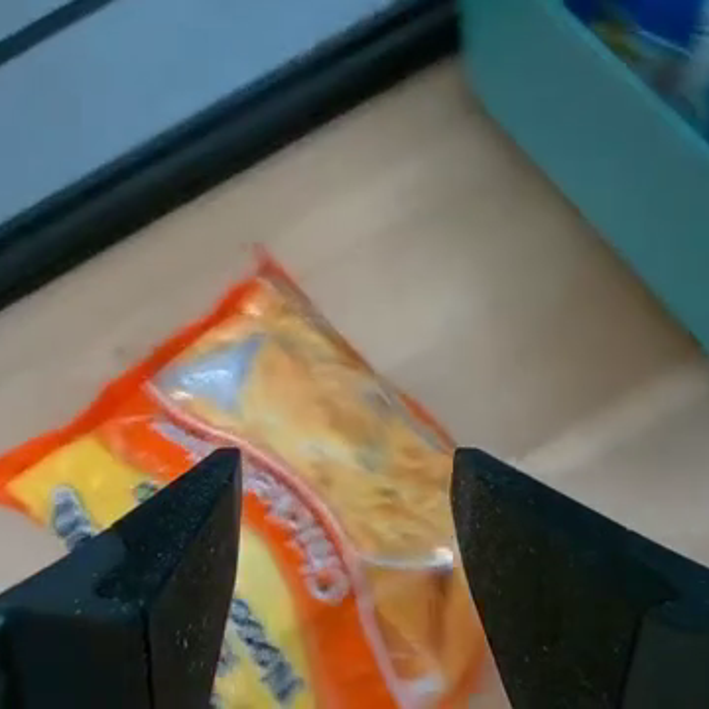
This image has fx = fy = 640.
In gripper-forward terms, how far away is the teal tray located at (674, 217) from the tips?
Roughly 0.087m ahead of the tips.

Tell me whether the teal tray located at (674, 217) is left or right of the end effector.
That's right.

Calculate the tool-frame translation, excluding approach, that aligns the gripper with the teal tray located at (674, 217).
It's 0.100m to the right and 0.032m up.

